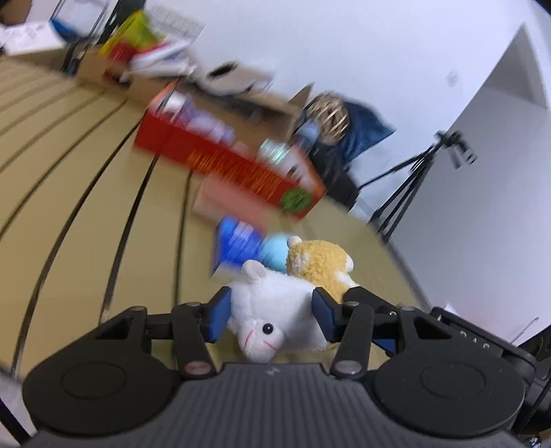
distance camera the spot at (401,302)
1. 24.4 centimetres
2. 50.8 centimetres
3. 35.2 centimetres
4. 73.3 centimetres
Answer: 2. 50.8 centimetres
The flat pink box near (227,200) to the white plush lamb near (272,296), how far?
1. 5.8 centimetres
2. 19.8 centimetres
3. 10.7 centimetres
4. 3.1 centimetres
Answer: 2. 19.8 centimetres
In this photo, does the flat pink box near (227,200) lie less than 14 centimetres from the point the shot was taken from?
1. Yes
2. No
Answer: 2. No
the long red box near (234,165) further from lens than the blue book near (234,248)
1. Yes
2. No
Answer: 1. Yes
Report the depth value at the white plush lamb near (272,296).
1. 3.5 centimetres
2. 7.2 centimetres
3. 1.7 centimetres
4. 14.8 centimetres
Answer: 4. 14.8 centimetres
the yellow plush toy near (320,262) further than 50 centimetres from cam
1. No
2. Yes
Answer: 1. No
